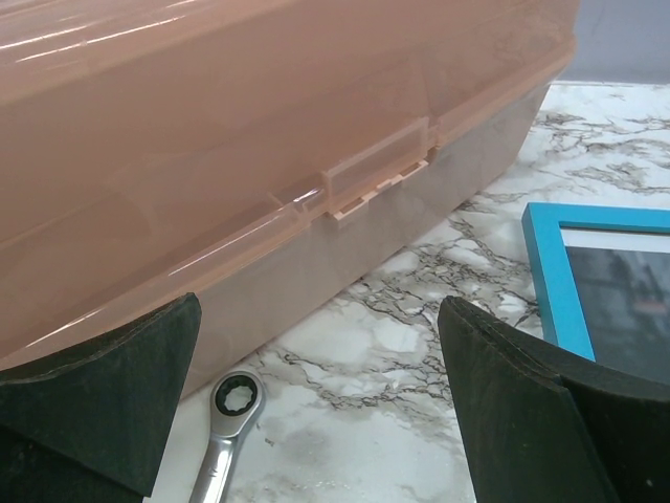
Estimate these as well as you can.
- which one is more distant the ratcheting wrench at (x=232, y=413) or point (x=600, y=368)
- The ratcheting wrench at (x=232, y=413), it's more distant.
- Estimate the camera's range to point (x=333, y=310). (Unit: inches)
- Close to 11.7 inches.
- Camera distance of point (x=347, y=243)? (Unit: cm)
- It's about 24.0 centimeters away.
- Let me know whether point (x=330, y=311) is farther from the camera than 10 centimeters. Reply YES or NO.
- YES
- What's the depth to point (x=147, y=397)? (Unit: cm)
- Looks like 10.9 centimeters.
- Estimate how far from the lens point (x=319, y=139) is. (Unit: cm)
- Roughly 18.3 centimeters from the viewpoint.
